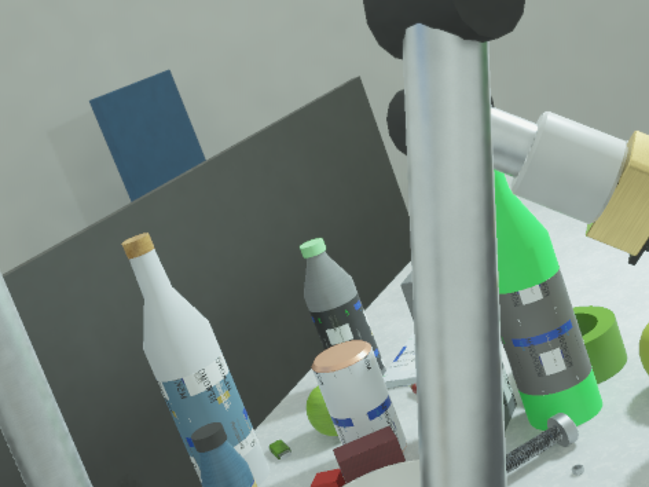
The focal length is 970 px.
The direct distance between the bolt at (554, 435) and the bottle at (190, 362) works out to 0.380 meters.
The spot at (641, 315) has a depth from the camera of 1.133 meters.
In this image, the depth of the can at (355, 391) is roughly 0.986 meters.
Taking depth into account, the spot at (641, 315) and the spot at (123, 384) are 0.698 meters apart.
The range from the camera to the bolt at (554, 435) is 0.906 meters.
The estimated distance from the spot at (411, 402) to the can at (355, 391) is 0.167 meters.
